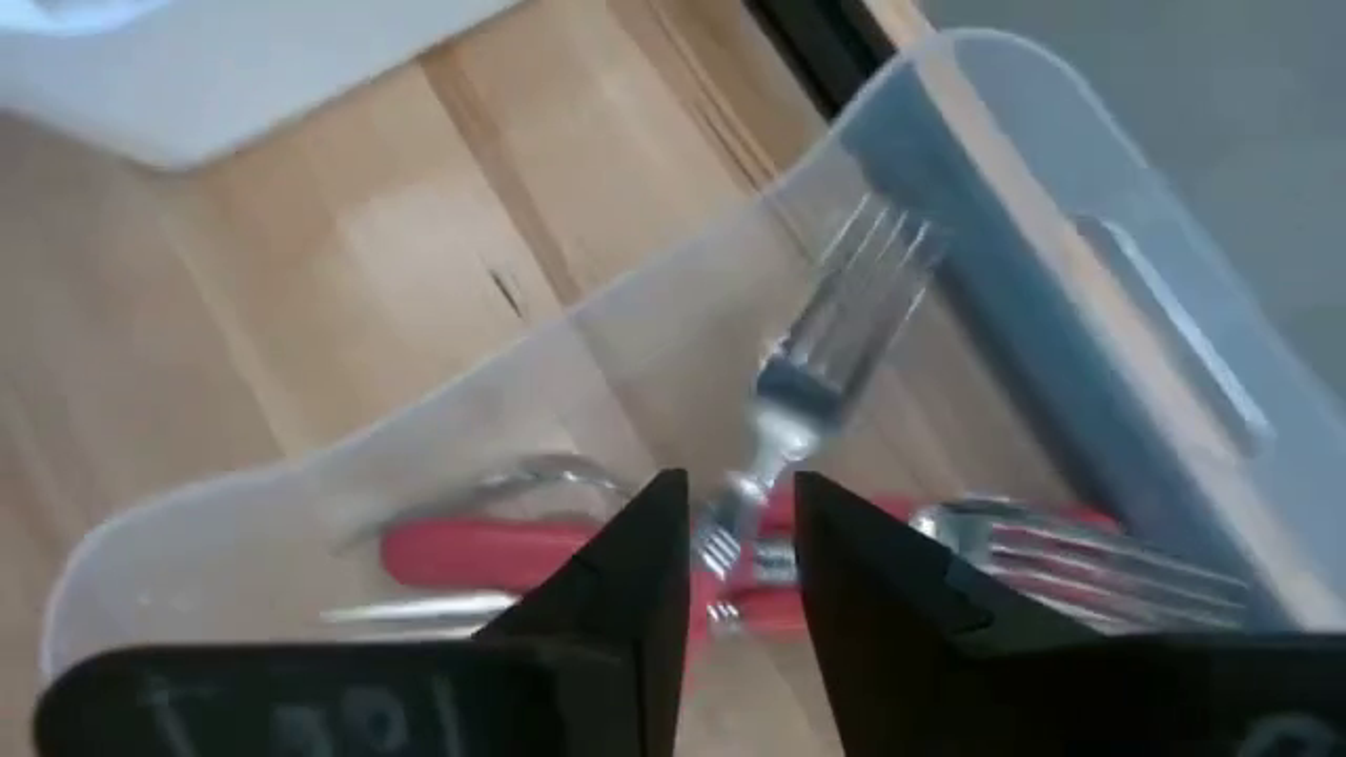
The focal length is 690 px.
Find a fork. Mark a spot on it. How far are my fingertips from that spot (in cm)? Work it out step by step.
Where the fingertips would meet: pixel (751, 497), depth ≈ 10.9 cm
Fork: pixel (886, 251), depth ≈ 18.8 cm
Forward = object depth - fingertip depth = 18.8 - 10.9 = 7.9 cm
Right of the fingertips ≈ 4.5 cm
Down from the fingertips ≈ -5.4 cm
Distance = √(forward² + right² + down²) = √(7.9² + 4.5² + (-5.4)²) = 10.6 cm
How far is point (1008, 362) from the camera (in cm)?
18.1
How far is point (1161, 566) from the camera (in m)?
0.16
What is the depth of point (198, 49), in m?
0.16
